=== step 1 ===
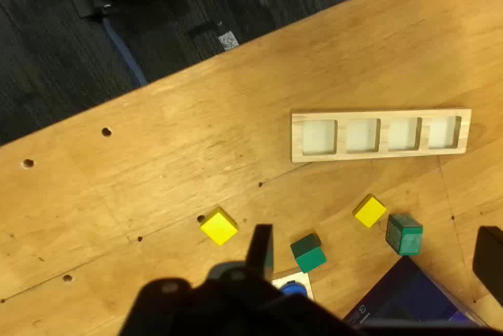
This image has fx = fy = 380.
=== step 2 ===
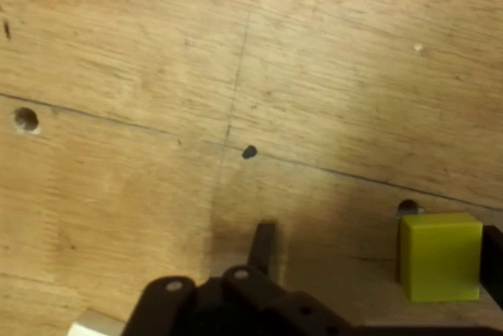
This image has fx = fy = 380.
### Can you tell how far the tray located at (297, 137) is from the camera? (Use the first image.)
Roughly 40.7 cm from the viewpoint.

